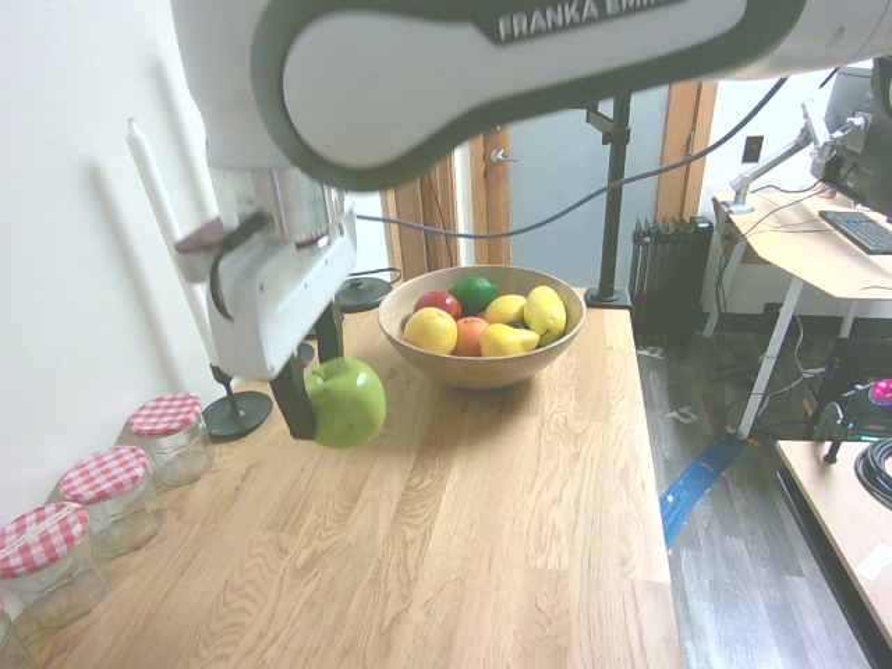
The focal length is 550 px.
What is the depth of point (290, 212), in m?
0.362
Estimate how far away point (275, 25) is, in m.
0.246
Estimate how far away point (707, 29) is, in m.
0.251
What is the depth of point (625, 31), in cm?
24.6
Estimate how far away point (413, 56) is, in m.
0.237
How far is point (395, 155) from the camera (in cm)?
25.9
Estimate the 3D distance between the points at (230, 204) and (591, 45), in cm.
24.1
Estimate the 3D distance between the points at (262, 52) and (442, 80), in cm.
8.7
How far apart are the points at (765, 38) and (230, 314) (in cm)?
32.0
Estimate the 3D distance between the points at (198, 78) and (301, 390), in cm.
22.3
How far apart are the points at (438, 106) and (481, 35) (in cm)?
3.4
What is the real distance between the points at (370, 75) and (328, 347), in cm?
29.9
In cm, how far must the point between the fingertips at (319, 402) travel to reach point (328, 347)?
4.9
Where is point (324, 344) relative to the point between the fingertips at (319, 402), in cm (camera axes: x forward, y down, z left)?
0.5, -5.1, -0.3
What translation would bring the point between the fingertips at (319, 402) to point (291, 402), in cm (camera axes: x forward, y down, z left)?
-5.5, -0.7, 1.0
